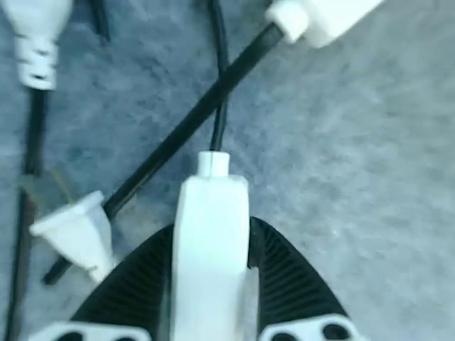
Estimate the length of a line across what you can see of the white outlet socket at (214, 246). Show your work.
Real span ≈ 2.5 cm
Edge pixels: (172, 245), (248, 248)
Span in the image = √((248 - 172)² + (248 - 245)²) = 76 px
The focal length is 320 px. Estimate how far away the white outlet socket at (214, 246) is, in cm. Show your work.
Distance = focal length · real span / span in the image = 320 · 2.5 / 76 = 10.5 cm
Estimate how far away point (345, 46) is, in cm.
11.8
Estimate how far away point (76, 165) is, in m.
0.120
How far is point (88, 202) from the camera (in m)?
0.114
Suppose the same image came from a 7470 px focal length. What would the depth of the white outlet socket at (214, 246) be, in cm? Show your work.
Distance = focal length · real span / span in the image = 7470 · 2.5 / 76 = 245.7 cm
